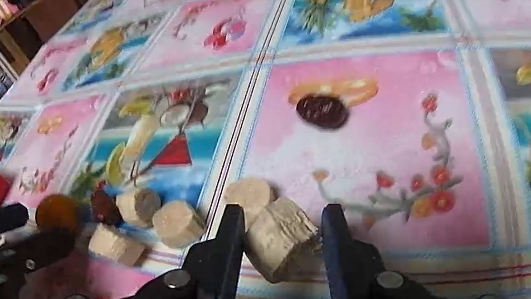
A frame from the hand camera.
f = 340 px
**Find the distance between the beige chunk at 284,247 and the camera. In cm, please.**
The depth is 10.4 centimetres.

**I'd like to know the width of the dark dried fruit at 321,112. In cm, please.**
Approximately 1.8 centimetres.

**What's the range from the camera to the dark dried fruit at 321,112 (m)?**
It's roughly 0.176 metres from the lens.

